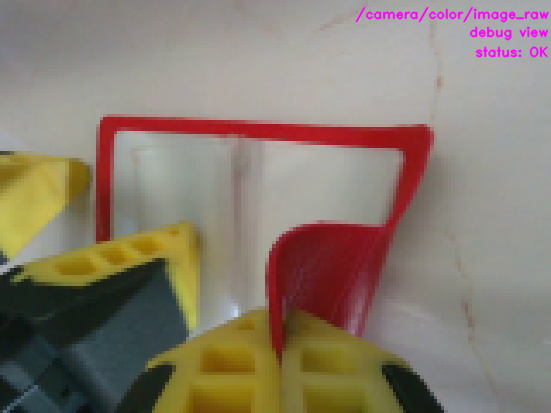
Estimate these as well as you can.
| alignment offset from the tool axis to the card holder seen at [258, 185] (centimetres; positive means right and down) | [-0.8, -1.7] |
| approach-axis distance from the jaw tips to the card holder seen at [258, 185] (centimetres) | 6.0 |
